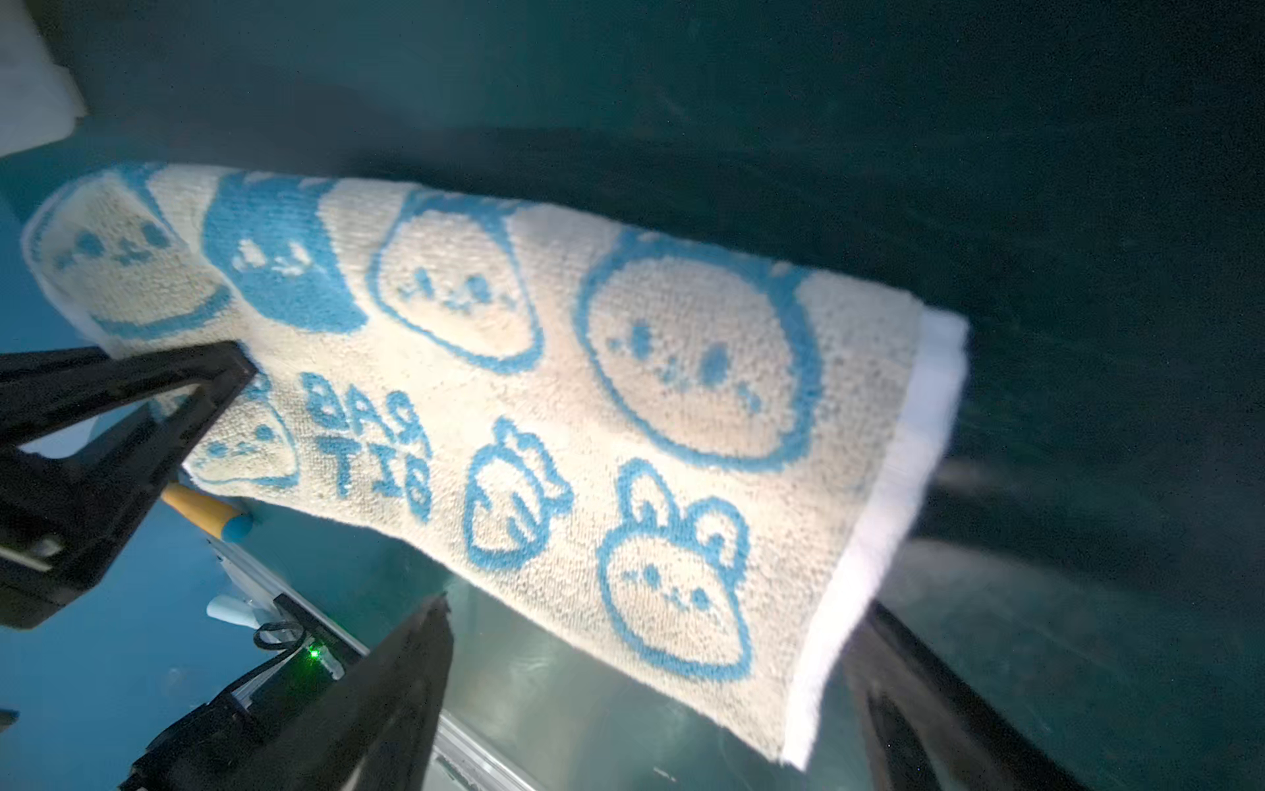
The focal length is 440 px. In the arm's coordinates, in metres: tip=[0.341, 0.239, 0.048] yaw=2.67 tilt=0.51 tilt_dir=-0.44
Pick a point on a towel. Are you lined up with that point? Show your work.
Towel: pixel (547, 410)
Going straight down, the gripper lands at: (669, 554)
Offset right in the picture ≈ -0.036 m
Offset up in the picture ≈ 0.027 m
Picture right, in the arm's axes = (cos(yaw), sin(yaw)) = (cos(2.67), sin(2.67)) = (-0.891, 0.454)
Picture up, in the arm's axes = (-sin(yaw), cos(yaw)) = (-0.454, -0.891)
Move = offset right × picture right + offset up × picture up = -0.036 × (-0.891, 0.454) + 0.027 × (-0.454, -0.891) = (0.020, -0.040) m
Target = tip + move = (0.341, 0.239) + (0.020, -0.040) = (0.361, 0.199) m
Distance to move = √(0.020² + (-0.040)²) = 0.045 m
Lined up (within 0.02 m)? 0.045 ≥ 0.02, so no
